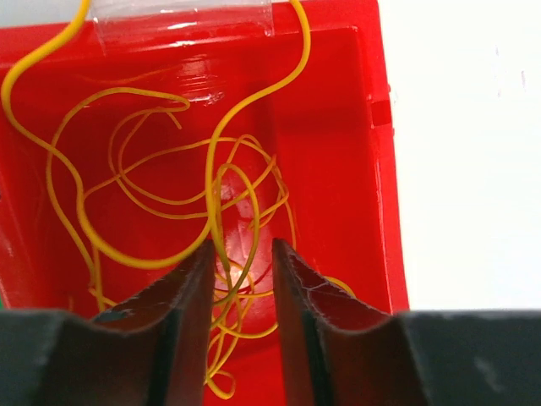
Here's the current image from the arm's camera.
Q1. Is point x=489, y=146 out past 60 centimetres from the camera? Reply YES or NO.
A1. NO

